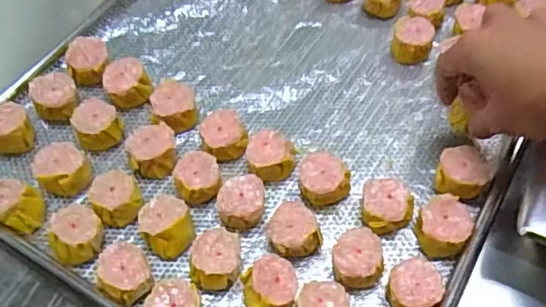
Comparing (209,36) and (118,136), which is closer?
(118,136)

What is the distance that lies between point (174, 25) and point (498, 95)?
33.1 centimetres

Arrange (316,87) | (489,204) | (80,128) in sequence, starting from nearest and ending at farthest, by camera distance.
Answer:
(489,204), (80,128), (316,87)

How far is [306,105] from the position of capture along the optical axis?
19.96 inches

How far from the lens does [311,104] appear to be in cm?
50.8

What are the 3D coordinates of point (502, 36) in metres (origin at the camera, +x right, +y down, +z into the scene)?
(0.149, -0.076, 0.363)

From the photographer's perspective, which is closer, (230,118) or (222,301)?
(222,301)

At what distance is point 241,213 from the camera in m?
0.425

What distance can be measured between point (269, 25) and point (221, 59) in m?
0.065

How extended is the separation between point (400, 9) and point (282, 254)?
0.298 meters

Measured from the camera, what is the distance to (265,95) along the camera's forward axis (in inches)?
20.33

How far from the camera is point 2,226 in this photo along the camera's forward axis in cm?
42.3

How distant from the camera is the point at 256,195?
42.8 cm

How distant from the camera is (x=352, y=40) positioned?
54.7 cm

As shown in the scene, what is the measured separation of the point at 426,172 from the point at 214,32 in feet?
0.828

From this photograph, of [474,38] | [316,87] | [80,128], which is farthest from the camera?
[316,87]

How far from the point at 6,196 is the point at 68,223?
5.7 centimetres

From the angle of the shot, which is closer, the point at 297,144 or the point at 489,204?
the point at 489,204

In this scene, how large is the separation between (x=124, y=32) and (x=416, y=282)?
14.24 inches

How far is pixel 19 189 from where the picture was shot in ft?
1.427

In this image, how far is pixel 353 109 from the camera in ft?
1.649

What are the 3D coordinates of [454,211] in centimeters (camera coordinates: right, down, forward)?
(13.2, 4.2, 40.7)

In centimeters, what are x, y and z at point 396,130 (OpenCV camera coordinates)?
(10.7, -2.0, 48.6)
